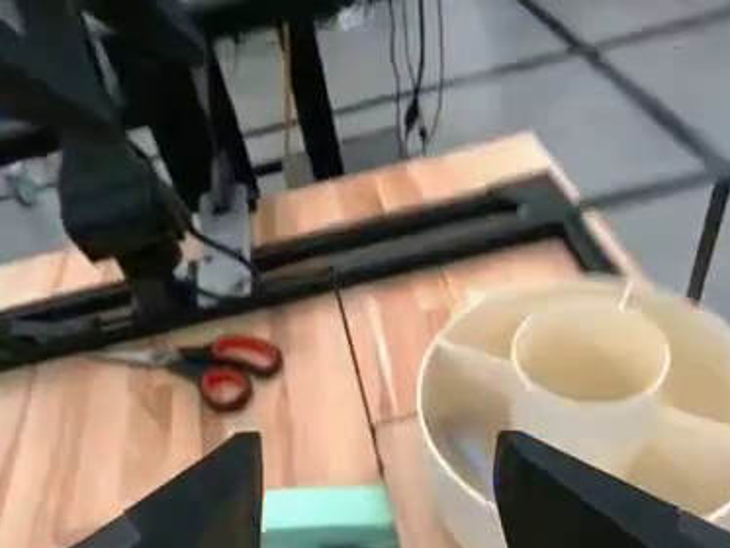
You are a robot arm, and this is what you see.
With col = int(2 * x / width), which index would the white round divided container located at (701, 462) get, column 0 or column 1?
column 1
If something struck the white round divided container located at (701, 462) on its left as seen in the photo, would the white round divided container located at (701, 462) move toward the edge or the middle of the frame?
the edge
